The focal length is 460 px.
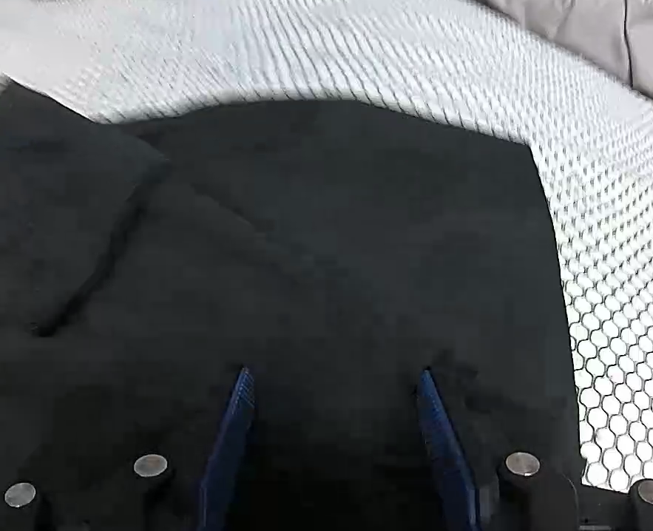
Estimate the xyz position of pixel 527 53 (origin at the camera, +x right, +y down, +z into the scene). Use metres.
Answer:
(0.180, -0.190, 0.355)

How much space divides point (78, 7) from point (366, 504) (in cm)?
49.3

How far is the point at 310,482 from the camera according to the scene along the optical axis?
0.116 metres

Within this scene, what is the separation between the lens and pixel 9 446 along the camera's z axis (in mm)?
104

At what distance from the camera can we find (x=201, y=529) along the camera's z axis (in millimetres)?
63

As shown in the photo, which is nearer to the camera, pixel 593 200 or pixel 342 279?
pixel 342 279

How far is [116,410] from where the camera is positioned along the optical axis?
0.117 m

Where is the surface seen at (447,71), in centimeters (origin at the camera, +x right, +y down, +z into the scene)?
(8.8, -14.2, 30.9)

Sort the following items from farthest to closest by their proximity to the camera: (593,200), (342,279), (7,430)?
(593,200) → (342,279) → (7,430)

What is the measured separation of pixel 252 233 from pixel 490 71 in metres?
0.260

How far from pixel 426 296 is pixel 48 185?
6.67 inches

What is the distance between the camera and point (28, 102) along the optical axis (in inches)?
8.92

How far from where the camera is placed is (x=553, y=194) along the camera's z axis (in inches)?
9.23

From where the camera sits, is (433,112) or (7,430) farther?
(433,112)

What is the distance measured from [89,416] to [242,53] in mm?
270

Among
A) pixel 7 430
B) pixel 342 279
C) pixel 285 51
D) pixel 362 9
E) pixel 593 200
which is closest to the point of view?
pixel 7 430

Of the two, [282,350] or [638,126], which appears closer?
[282,350]

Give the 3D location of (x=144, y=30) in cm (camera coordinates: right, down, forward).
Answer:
(-15.1, -19.5, 32.7)

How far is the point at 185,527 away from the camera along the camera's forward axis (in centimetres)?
6.4

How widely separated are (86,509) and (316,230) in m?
0.124

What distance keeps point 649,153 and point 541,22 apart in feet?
0.635

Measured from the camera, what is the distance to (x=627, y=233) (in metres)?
0.225

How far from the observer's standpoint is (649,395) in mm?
162
